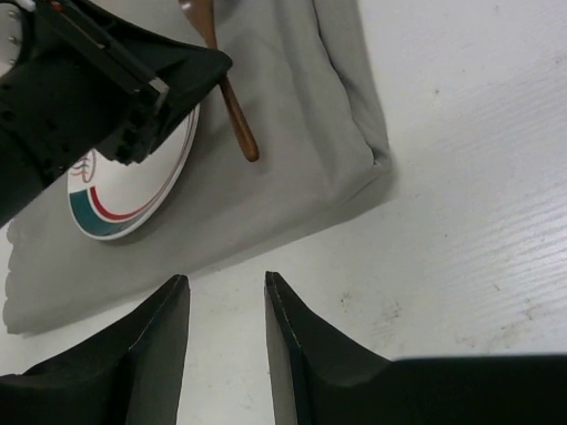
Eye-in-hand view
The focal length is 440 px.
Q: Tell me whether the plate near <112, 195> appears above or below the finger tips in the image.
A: above
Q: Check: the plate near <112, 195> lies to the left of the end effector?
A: yes
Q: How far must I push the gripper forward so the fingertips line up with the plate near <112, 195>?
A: approx. 8.8 inches
